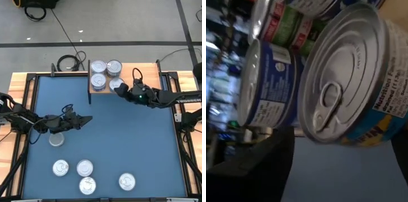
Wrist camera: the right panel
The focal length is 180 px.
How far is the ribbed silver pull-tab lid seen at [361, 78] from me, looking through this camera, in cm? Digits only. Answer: 8.5
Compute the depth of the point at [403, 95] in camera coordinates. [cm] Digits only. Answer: 8.3
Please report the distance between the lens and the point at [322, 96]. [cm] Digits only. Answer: 11.1
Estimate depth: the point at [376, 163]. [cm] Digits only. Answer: 28.1
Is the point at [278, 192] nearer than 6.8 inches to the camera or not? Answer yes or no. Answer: Yes.
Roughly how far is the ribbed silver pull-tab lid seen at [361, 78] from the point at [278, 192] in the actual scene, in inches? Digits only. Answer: 2.6
